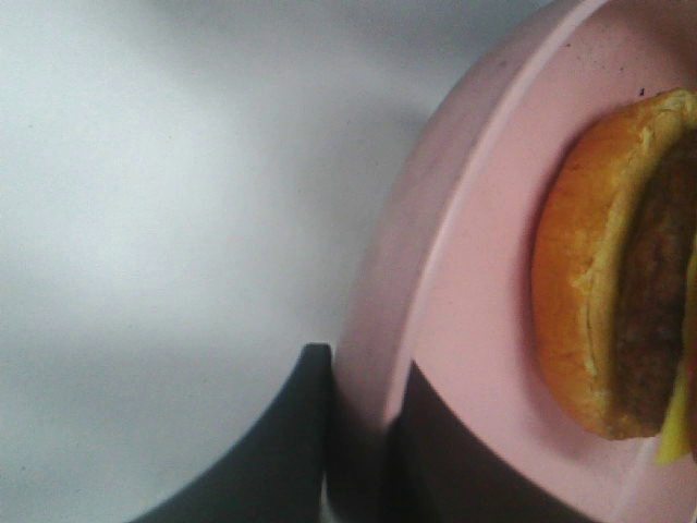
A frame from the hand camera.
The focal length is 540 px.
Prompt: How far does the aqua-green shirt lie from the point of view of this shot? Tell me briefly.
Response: I don't see any aqua-green shirt in this image.

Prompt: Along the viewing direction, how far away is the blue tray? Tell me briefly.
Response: I don't see the blue tray anywhere in the frame.

